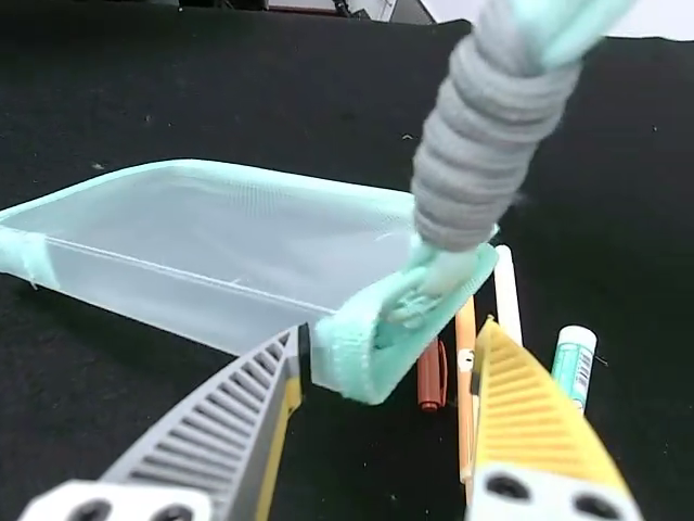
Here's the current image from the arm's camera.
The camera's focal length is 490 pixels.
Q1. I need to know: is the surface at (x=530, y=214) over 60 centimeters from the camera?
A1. no

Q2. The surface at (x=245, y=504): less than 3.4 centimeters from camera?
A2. no

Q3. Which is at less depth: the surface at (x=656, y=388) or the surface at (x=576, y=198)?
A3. the surface at (x=656, y=388)

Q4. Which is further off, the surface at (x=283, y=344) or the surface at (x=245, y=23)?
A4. the surface at (x=245, y=23)

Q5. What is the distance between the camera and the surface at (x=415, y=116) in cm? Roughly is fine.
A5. about 39 centimeters

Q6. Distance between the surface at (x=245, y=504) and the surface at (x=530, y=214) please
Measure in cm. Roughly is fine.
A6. about 32 centimeters

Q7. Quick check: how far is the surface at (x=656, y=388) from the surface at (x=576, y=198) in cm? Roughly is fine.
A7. about 15 centimeters

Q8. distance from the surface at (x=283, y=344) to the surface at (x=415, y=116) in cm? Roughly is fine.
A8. about 31 centimeters

